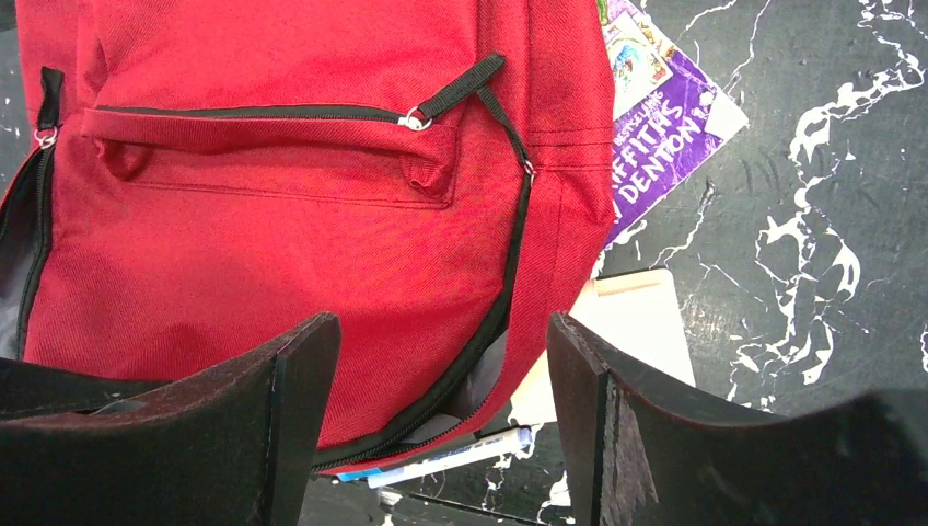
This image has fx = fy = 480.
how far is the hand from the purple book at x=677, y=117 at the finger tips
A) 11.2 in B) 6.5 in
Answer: B
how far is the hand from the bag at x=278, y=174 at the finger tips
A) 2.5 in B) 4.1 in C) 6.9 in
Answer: C
